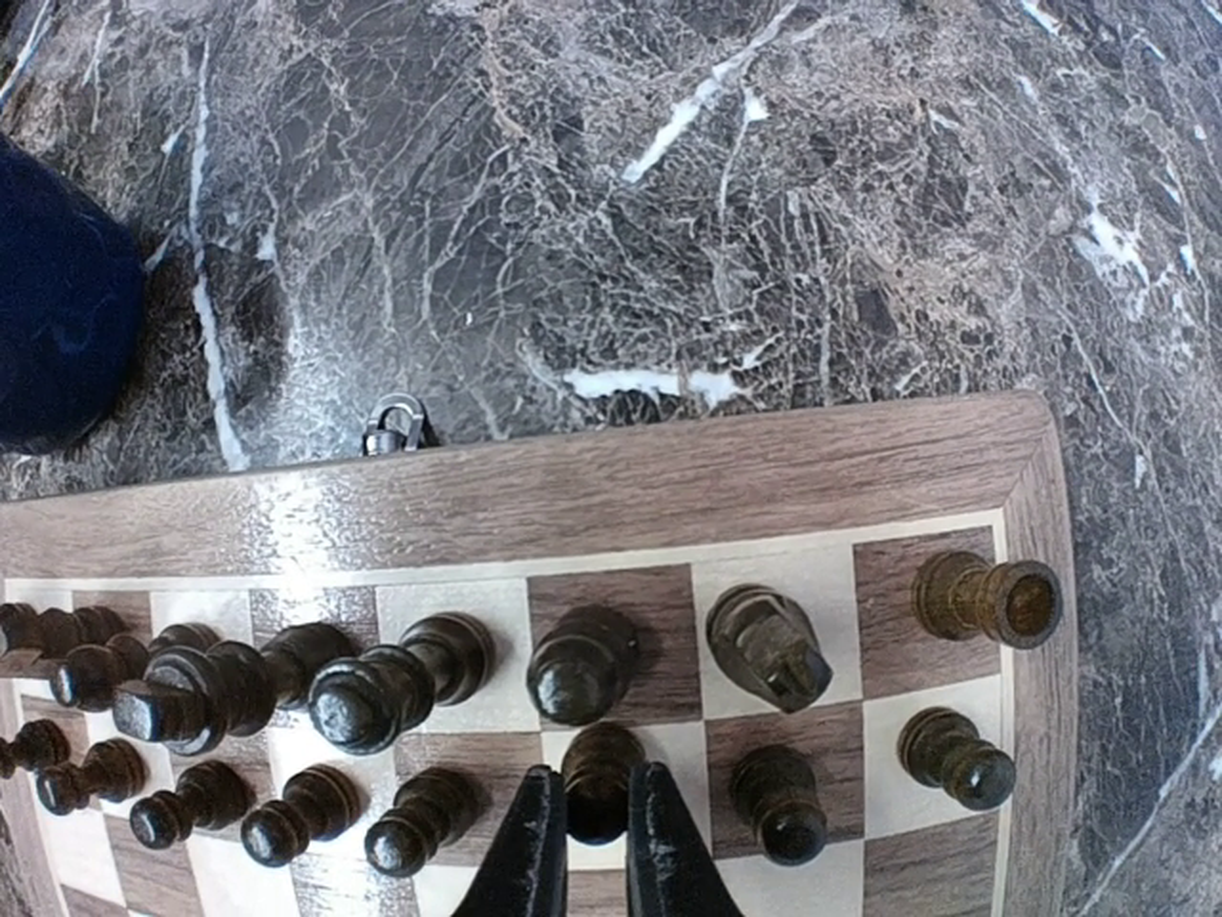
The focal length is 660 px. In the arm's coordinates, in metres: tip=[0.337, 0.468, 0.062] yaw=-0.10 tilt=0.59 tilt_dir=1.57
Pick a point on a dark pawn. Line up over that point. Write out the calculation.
Dark pawn: pixel (210, 797)
Spot straight below the gripper: (610, 721)
Gap right in the image ≈ -0.084 m
Gap up in the image ≈ -0.017 m
Image right, in the arm's axes = (cos(yaw), sin(yaw)) = (cos(-0.10), sin(-0.10)) = (0.995, -0.100)
Image up, in the arm's axes = (-sin(yaw), cos(yaw)) = (0.100, 0.995)
Move = gap right × image right + gap up × image up = -0.084 × (0.995, -0.100) + (-0.017) × (0.100, 0.995) = (-0.085, -0.009) m
New position = tip + move = (0.337, 0.468) + (-0.085, -0.009) = (0.252, 0.459) m
Distance to move = √((-0.085)² + (-0.009)²) = 0.085 m
Lined up before the move (within 0.02 m)? 0.085 ≥ 0.02, so no
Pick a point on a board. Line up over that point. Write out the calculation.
Board: pixel (825, 507)
Spot straight below the gripper: (610, 721)
Gap right in the image ≈ 0.042 m
Gap up in the image ≈ 0.045 m
Image right, in the arm's axes = (cos(yaw), sin(yaw)) = (cos(-0.10), sin(-0.10)) = (0.995, -0.100)
Image up, in the arm's axes = (-sin(yaw), cos(yaw)) = (0.100, 0.995)
Move = gap right × image right + gap up × image up = 0.042 × (0.995, -0.100) + 0.045 × (0.100, 0.995) = (0.046, 0.041) m
New position = tip + move = (0.337, 0.468) + (0.046, 0.041) = (0.383, 0.509) m
Distance to move = √(0.046² + 0.041²) = 0.062 m
Lined up before the move (within 0.02 m)? 0.062 ≥ 0.02, so no
